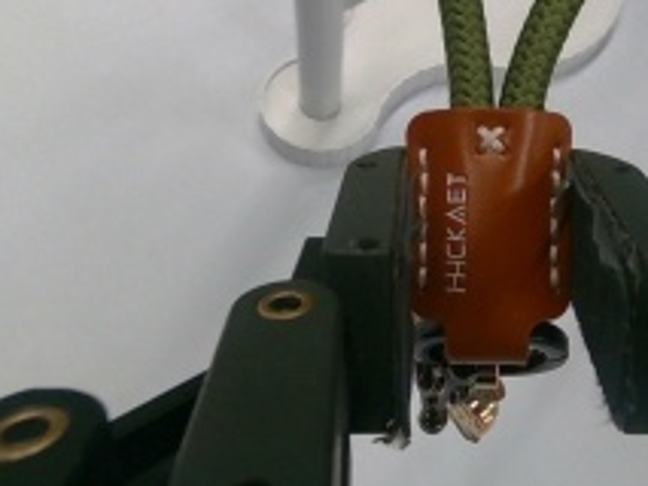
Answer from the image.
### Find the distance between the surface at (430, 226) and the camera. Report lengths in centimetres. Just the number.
10.0

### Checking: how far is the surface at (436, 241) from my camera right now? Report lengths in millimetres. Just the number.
100

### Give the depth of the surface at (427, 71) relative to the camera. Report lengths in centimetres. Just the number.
33.7

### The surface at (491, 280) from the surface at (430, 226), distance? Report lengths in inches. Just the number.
0.5

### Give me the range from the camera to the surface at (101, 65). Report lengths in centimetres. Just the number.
34.8

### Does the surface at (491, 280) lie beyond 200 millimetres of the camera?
No

